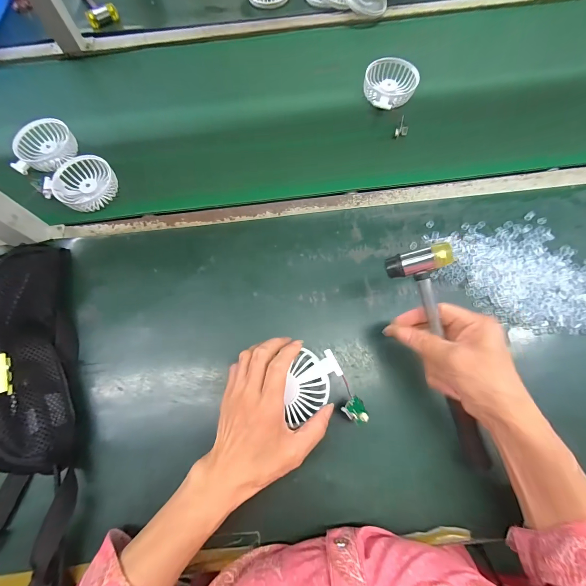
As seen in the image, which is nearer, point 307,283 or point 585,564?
point 585,564

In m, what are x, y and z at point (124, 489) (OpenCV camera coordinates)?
(-0.195, 0.225, 0.324)

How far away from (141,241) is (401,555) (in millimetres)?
463

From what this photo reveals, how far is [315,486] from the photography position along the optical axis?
12.87 inches

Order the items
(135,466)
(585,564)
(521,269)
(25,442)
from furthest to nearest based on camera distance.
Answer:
(521,269) > (135,466) > (25,442) > (585,564)

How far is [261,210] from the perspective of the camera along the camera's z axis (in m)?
0.43

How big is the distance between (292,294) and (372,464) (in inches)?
8.67

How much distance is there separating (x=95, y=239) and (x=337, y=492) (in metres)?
0.46

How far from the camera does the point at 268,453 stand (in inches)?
10.49

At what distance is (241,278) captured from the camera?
39.1 cm

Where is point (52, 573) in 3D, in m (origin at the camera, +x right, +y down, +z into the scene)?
(-0.238, 0.276, 0.277)

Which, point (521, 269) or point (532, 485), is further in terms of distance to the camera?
point (521, 269)

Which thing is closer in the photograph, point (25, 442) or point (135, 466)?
point (25, 442)

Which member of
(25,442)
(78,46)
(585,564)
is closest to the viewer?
(585,564)

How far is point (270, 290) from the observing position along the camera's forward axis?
15.40 inches

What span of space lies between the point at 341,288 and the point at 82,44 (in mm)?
693

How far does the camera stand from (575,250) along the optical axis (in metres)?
0.42

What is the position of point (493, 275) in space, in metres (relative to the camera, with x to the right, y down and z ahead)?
(0.262, -0.025, 0.393)

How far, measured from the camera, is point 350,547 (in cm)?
26.8

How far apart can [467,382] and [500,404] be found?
0.03 meters

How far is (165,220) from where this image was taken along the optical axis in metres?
0.42

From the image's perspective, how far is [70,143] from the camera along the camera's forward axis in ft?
1.46

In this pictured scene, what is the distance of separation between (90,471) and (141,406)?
3.36 inches
